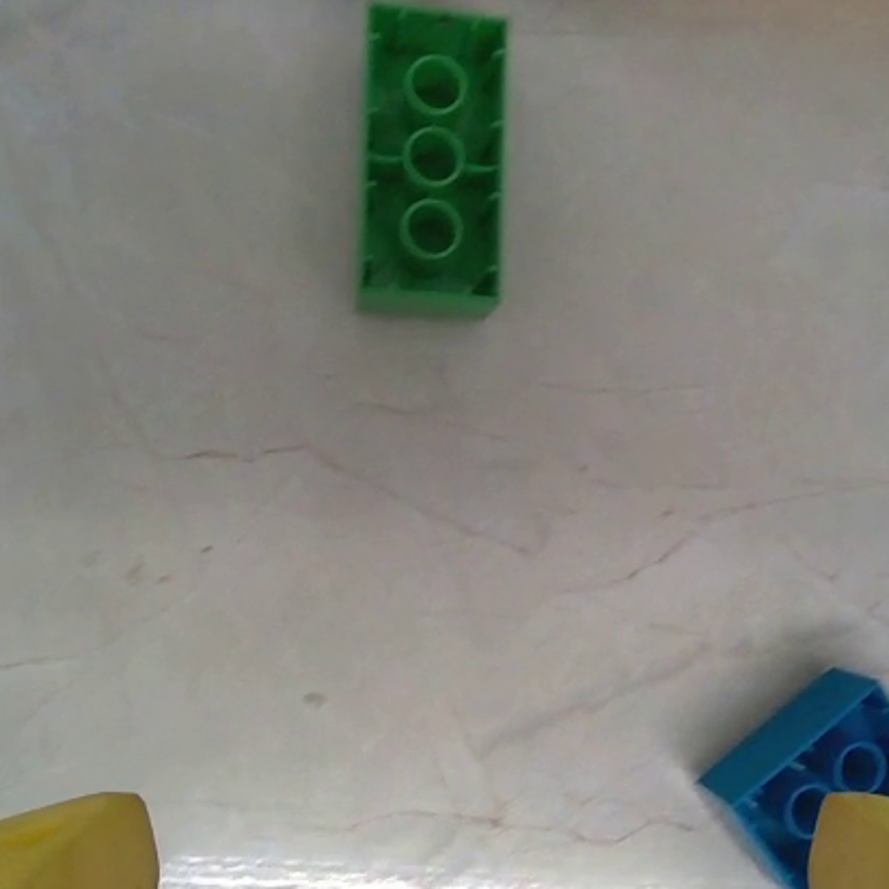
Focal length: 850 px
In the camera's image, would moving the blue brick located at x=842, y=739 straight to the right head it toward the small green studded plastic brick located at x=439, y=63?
no
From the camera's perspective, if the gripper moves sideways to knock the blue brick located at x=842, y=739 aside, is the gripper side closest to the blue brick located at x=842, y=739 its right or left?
right
